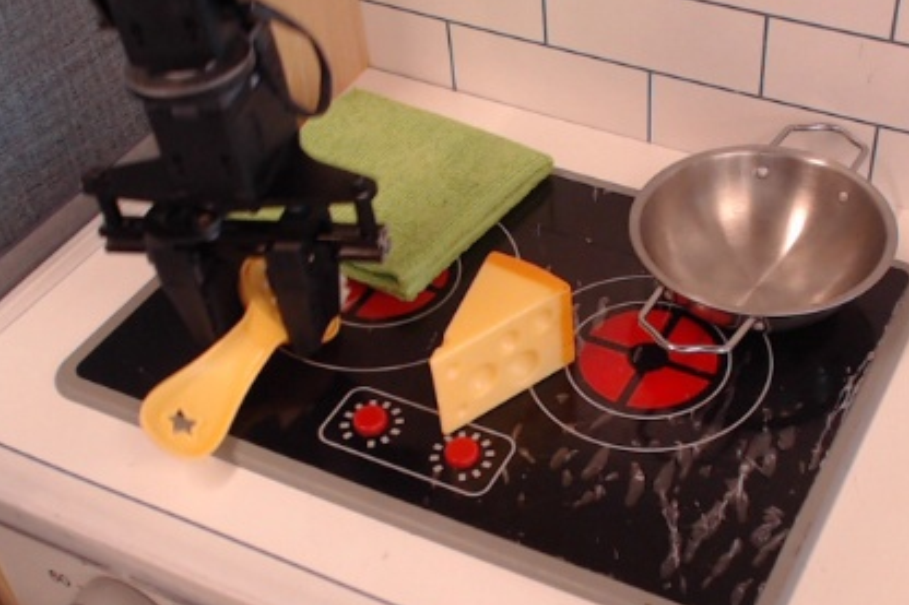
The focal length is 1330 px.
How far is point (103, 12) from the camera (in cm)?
39.9
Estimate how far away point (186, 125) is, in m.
0.416
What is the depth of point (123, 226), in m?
0.460
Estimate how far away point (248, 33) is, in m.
0.426
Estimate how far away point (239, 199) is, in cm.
43.3
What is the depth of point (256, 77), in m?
0.429
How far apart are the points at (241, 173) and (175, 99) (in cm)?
3.4
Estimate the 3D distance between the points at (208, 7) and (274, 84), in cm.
5.1
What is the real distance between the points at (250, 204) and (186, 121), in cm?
3.3
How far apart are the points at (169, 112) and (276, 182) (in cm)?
4.1
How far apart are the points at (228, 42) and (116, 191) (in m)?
0.071
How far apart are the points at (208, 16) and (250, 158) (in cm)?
5.0
